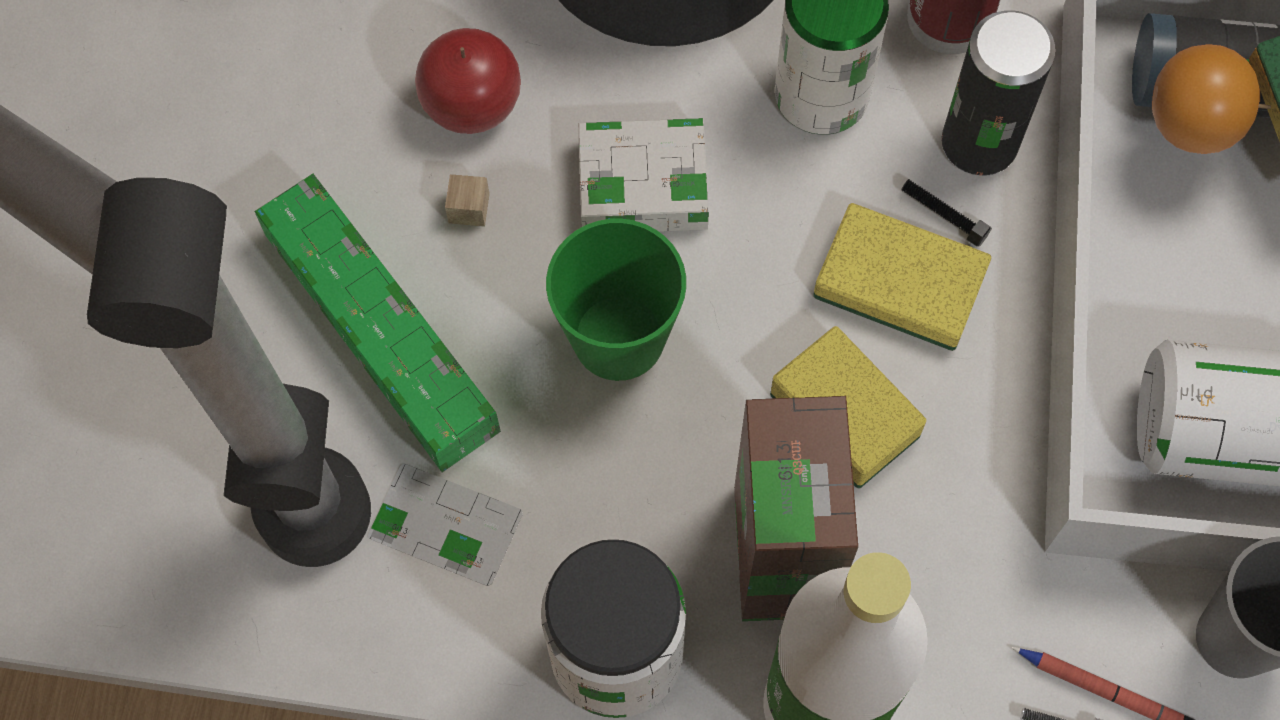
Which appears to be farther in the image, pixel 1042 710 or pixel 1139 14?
pixel 1139 14

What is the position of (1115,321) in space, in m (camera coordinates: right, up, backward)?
(0.314, 0.025, -1.257)

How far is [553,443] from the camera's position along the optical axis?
4.046 feet

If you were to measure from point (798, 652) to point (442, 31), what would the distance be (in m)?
0.57

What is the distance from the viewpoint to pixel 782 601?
1144mm

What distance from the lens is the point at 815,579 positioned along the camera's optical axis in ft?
3.30

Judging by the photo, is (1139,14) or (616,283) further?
(1139,14)

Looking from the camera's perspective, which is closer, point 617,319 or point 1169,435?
point 1169,435

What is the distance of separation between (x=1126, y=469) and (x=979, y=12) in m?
0.32

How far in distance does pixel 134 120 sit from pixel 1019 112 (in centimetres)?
60.1

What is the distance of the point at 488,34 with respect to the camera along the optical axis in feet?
4.20

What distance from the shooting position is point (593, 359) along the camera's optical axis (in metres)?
1.20

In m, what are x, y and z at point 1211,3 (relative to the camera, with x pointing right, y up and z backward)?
(0.392, 0.245, -1.309)

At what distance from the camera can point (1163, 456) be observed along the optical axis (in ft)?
3.82

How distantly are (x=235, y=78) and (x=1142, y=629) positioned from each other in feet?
2.34

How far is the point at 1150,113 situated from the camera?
131.2cm

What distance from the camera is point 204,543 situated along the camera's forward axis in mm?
1211
